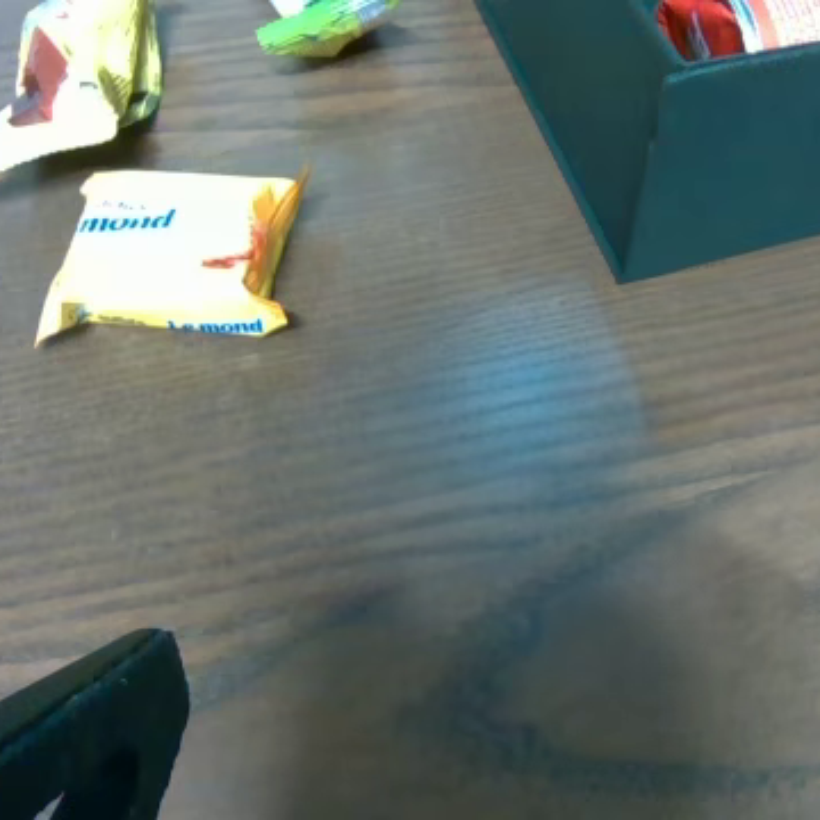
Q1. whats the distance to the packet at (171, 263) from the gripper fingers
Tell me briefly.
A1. 17.3cm away.

